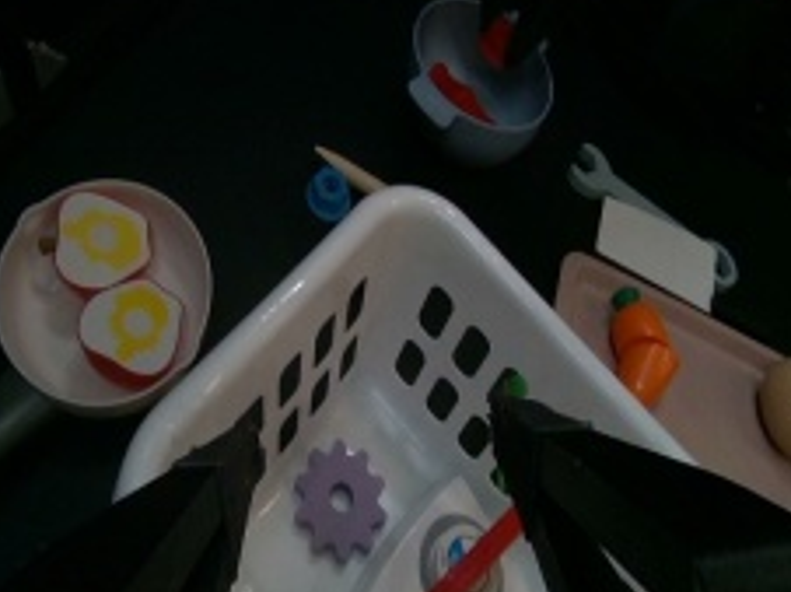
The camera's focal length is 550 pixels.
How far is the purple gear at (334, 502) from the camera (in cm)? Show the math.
Physical size ≈ 4.0 cm
Edges: (302, 502), (376, 502)
Size in the image = 376 - 302 = 74 px
Depth = focal length · physical size / size in the image = 550 · 4.0 / 74 = 29.7 cm
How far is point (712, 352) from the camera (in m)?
0.399
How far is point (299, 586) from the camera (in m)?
0.286
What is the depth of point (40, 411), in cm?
28.9
